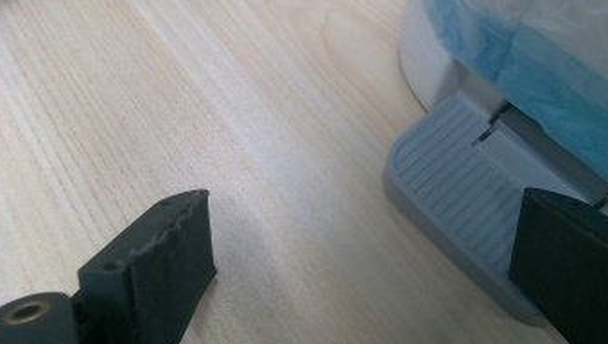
Q1. Distance from camera to the point at (x=106, y=95): does it exceed 20 centimetres?
(a) Yes
(b) No
A1. (b)

Q2. how much further is the point at (x=45, y=45) than the point at (x=273, y=303) from the cam
(a) 4 centimetres
(b) 12 centimetres
(c) 8 centimetres
(d) 6 centimetres
A2. (a)

Q3. Does the point at (x=208, y=328) or the point at (x=27, y=113) sit farther from the camera?
(a) the point at (x=27, y=113)
(b) the point at (x=208, y=328)
A3. (a)

Q4. Which is farther from the spot the photo was taken from, the point at (x=56, y=283) or the point at (x=194, y=42)?
(a) the point at (x=56, y=283)
(b) the point at (x=194, y=42)
A4. (b)

Q5. How much is the distance from the point at (x=45, y=45) to the point at (x=273, y=303)?
(a) 12 centimetres
(b) 45 centimetres
(c) 19 centimetres
(d) 29 centimetres
A5. (a)

